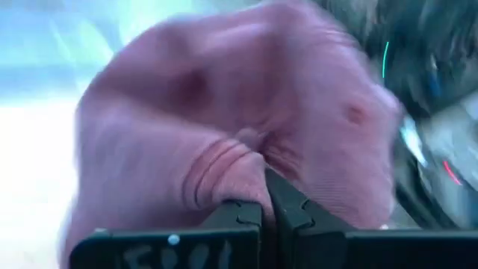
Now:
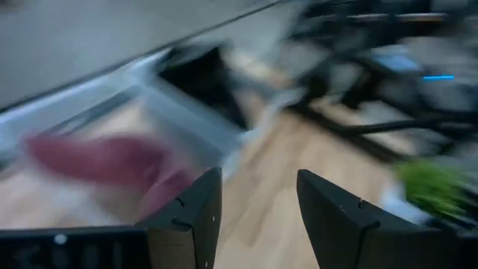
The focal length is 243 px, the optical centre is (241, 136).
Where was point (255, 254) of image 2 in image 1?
out of view
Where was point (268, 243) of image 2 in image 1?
out of view
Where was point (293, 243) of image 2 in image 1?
out of view
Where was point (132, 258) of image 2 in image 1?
on the gripper
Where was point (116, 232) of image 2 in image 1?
on the gripper
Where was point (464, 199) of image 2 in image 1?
out of view
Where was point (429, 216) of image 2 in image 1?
out of view
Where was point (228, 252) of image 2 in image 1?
out of view
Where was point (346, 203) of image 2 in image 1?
on the gripper
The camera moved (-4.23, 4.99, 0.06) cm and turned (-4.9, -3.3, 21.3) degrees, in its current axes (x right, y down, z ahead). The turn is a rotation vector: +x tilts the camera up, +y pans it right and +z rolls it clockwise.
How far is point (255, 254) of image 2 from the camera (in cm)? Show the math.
In image 1: out of view, so can't triangulate
Estimated depth ≈ 39.5 cm
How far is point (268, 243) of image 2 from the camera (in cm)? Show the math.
In image 1: out of view, so can't triangulate
Estimated depth ≈ 41.3 cm
